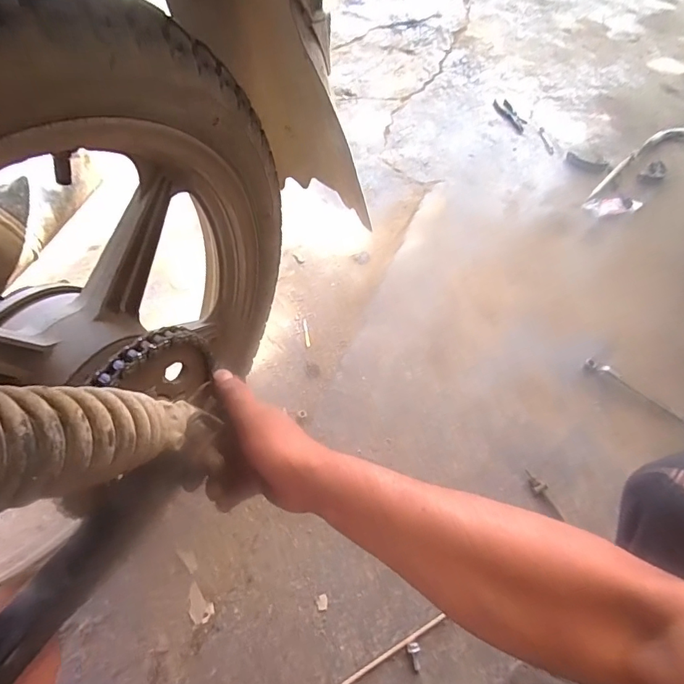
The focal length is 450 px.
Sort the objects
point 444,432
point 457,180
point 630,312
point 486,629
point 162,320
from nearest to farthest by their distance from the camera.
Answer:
point 486,629, point 444,432, point 162,320, point 630,312, point 457,180

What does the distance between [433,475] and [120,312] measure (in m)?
0.517

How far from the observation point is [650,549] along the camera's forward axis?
31.5cm

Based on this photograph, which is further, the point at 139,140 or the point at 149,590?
the point at 149,590

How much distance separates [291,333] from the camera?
2.949ft

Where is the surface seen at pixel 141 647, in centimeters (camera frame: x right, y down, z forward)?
(-26.2, 39.9, 58.6)

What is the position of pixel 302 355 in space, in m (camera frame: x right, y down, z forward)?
(-0.076, 0.026, 0.870)

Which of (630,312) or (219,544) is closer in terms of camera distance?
(219,544)

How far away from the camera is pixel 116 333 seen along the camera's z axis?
0.384 m

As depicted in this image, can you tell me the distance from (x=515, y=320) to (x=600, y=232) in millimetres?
461

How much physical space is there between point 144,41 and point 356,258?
79.4cm

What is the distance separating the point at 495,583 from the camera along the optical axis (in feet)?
0.999

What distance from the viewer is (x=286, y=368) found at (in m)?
0.849

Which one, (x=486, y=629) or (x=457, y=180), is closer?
(x=486, y=629)

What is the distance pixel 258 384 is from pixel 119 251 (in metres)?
0.457

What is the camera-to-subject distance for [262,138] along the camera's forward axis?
0.443 m

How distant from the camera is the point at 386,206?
46.55 inches

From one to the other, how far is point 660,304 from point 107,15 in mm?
1185

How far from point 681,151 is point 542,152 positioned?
56.6cm

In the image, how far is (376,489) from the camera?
13.88 inches

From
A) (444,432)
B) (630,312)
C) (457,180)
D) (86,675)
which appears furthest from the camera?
(457,180)

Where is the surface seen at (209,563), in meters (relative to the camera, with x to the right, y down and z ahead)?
(-0.191, 0.320, 0.649)

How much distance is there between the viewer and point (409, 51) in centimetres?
179.0
